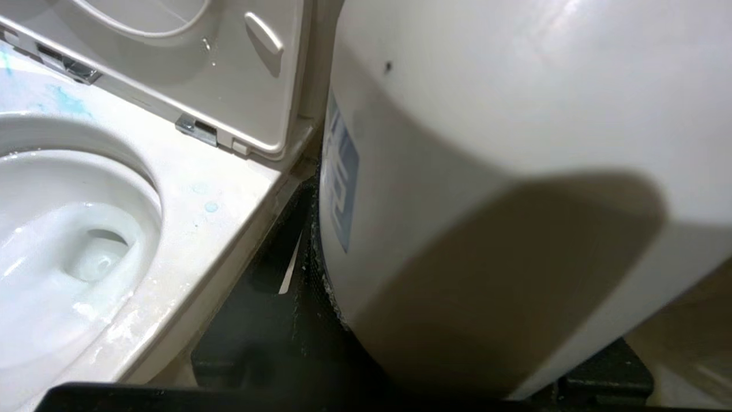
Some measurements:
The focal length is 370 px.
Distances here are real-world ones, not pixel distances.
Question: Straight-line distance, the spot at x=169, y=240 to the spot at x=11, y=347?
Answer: ~25.0 centimeters

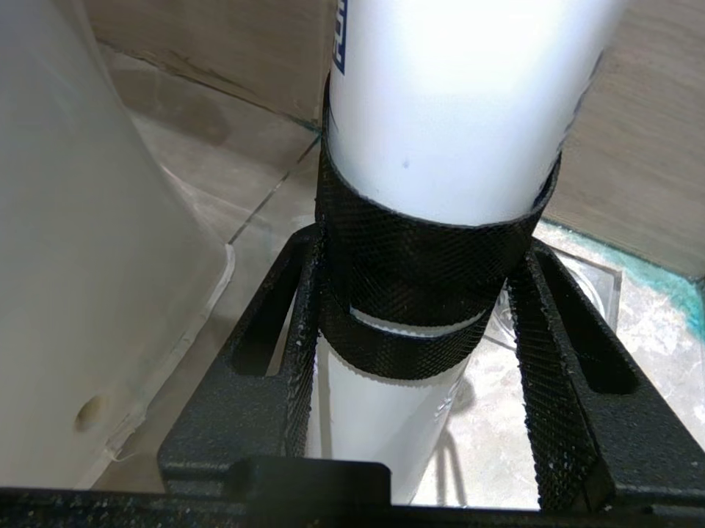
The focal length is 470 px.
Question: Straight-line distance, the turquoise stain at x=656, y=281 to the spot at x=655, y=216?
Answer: ~5.7 centimeters

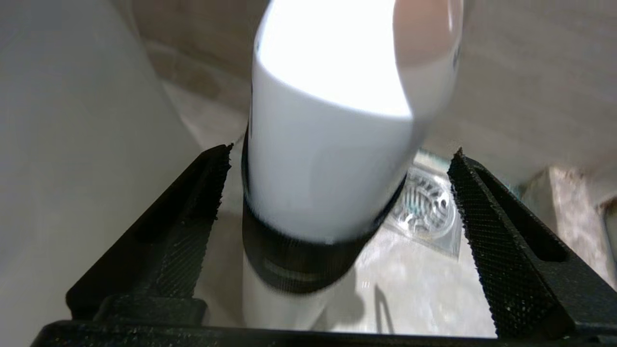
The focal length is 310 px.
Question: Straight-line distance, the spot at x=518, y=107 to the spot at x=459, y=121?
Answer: ~5.7 centimeters

